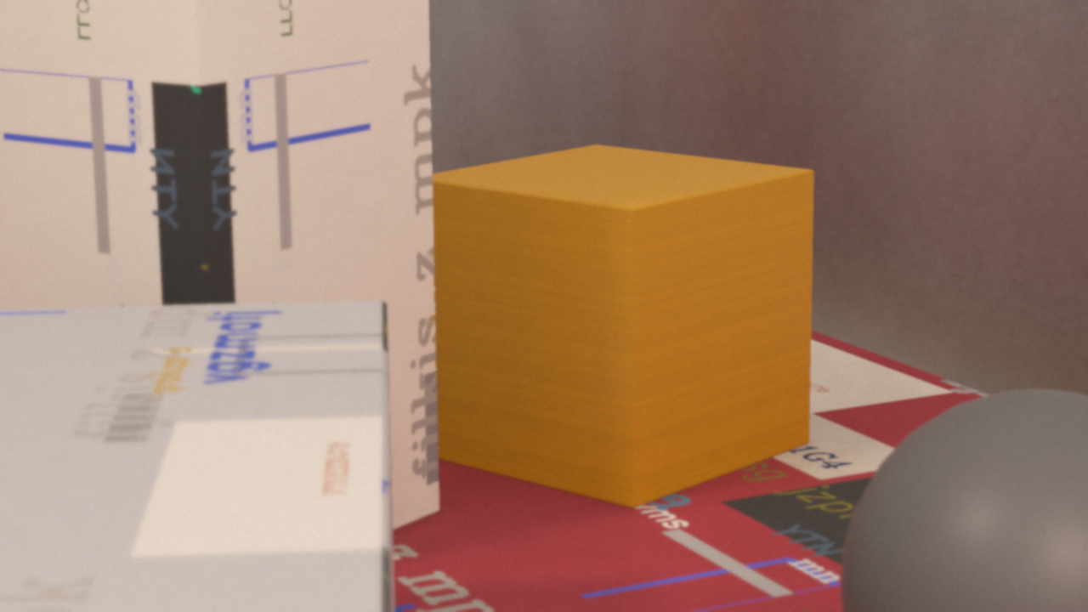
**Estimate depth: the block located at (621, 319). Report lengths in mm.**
It's about 449 mm away.

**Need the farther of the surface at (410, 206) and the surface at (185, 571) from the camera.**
The surface at (410, 206) is further.

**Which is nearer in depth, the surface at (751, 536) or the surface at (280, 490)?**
It looks like the surface at (280, 490) is nearer.

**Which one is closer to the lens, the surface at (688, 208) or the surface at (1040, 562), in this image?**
The surface at (1040, 562) is closer to the camera.

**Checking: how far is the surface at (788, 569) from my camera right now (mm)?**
Its depth is about 418 mm.

